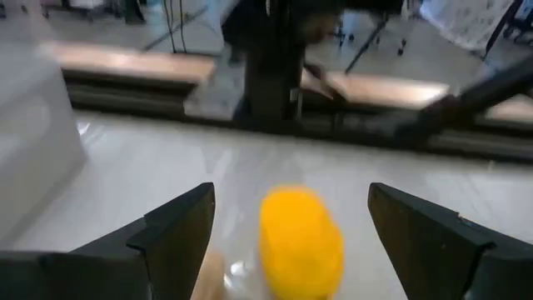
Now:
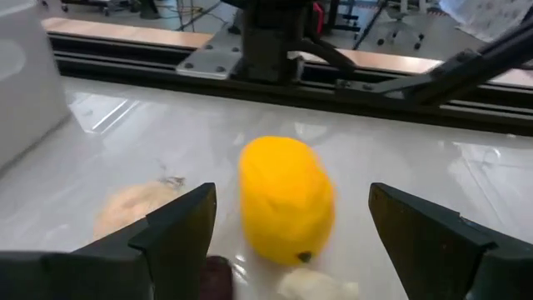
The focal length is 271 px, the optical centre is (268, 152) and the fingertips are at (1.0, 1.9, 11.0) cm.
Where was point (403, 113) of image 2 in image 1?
[395, 147]
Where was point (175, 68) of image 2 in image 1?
[180, 106]
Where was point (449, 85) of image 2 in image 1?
[436, 124]
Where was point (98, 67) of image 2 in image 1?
[103, 102]
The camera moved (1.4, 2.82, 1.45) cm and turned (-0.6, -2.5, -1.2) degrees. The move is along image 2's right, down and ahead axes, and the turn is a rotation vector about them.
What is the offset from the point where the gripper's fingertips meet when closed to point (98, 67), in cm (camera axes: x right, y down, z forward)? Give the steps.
Match in image 1: (103, 102)
Lens distortion: small
Corrected for the turn = (103, 102) rotated by (0.6, 2.5, 1.2) degrees = (120, 97)
Parallax in y = 97 - 67 = 30 px
Pixels from centre = 97 - 152 = -55 px
Depth = (focal length × move down - pixels from centre × move ahead) / parallax = (271 × 2.82 - (-55) × 1.45) / 30 = (764.22 - (-79.75)) / 30 = 843.97 / 30 = 28.1 cm
Right of the camera ≈ -17.9 cm
Down from the camera ≈ -8.9 cm
From the fingertips = (right, down, depth) - fingertips = (-17.9, -8.9, 28.1) - (1.0, 1.9, 11.0) = (-18.9, -10.8, 17.1) cm
Between the fingers? no
